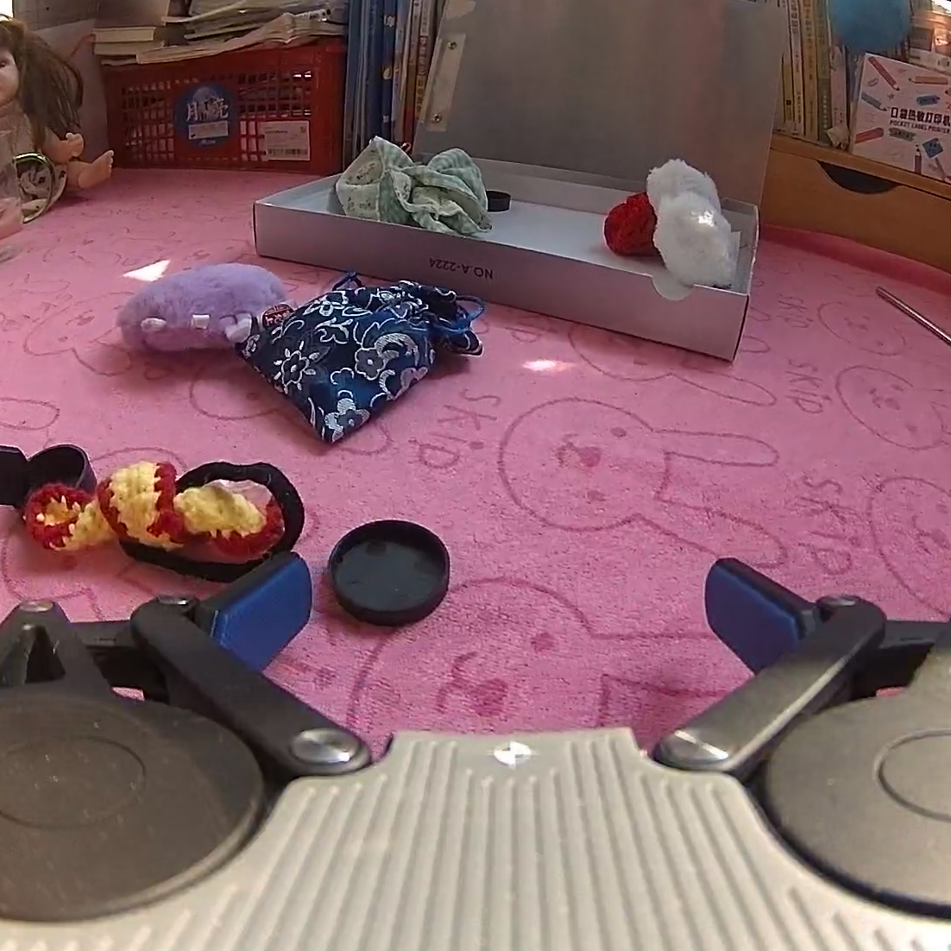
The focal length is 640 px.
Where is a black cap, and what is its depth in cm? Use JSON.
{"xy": [393, 573], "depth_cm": 17.3}
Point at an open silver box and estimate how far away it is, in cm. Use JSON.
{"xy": [505, 261], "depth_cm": 32.5}
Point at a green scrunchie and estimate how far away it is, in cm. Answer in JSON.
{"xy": [418, 189], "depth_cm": 42.3}
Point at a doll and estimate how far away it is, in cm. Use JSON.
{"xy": [4, 108], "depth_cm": 45.0}
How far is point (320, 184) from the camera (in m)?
0.431
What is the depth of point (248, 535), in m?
0.162
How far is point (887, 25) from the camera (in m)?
0.413
